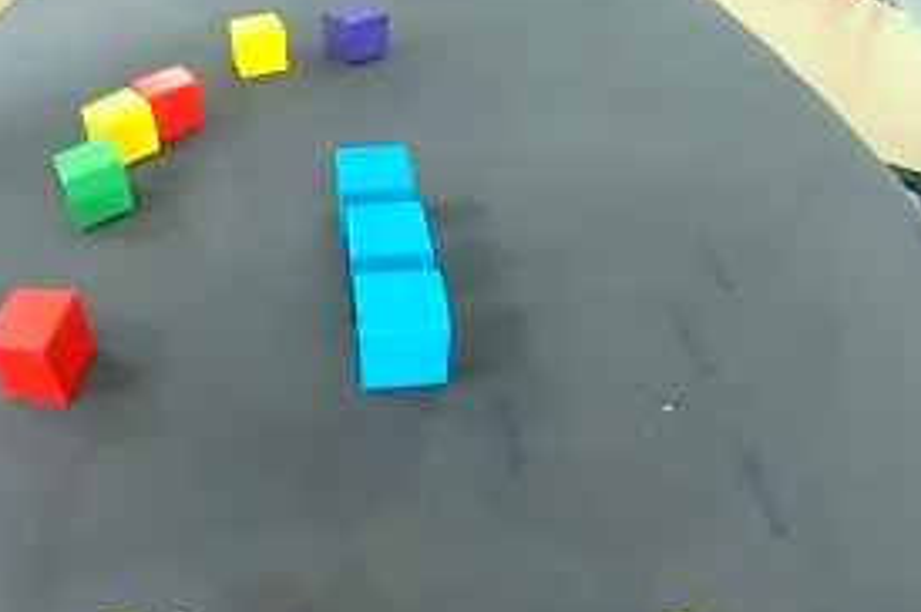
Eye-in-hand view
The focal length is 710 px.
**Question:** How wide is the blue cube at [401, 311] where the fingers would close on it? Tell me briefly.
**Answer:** The blue cube at [401, 311] measures 0.029 m across.

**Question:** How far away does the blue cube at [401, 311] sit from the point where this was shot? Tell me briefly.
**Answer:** The estimated depth of the blue cube at [401, 311] from the camera is 0.234 m.

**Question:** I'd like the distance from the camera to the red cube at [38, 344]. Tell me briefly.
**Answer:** Measured from the camera, the red cube at [38, 344] is 0.220 m away.

